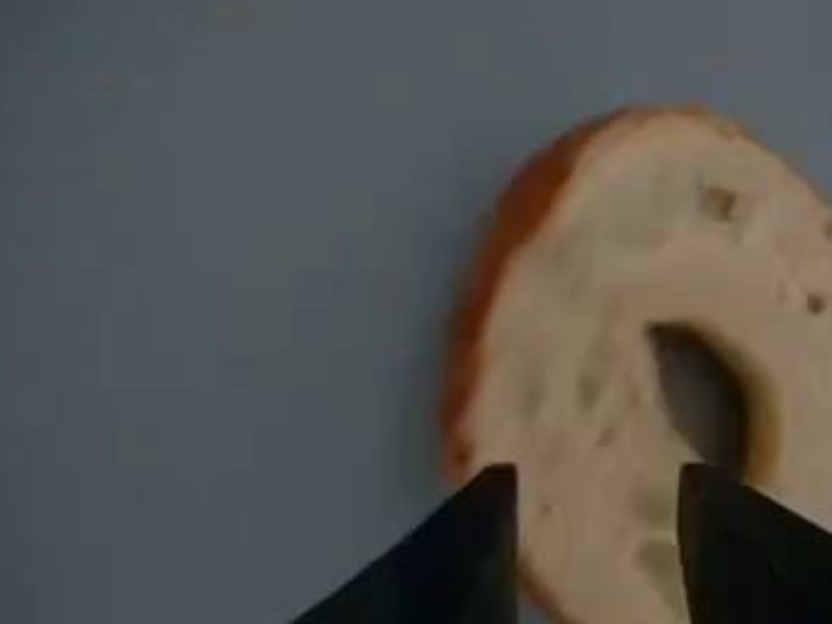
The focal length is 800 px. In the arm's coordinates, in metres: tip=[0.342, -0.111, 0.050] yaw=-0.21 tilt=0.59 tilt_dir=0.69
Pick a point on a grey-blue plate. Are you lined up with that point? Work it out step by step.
Grey-blue plate: pixel (112, 282)
Spot straight below the gripper: (530, 493)
Gap right in the picture ≈ -0.067 m
Gap up in the picture ≈ 0.036 m
Picture right, in the arm's axes = (cos(yaw), sin(yaw)) = (cos(-0.21), sin(-0.21)) = (0.978, -0.208)
Picture up, in the arm's axes = (-sin(yaw), cos(yaw)) = (0.208, 0.978)
Move = gap right × picture right + gap up × picture up = -0.067 × (0.978, -0.208) + 0.036 × (0.208, 0.978) = (-0.058, 0.049) m
New position = tip + move = (0.342, -0.111) + (-0.058, 0.049) = (0.284, -0.062) m
Length of the move = √((-0.058)² + 0.049²) = 0.076 m
Lined up (within 0.02 m)? 0.076 ≥ 0.02, so no
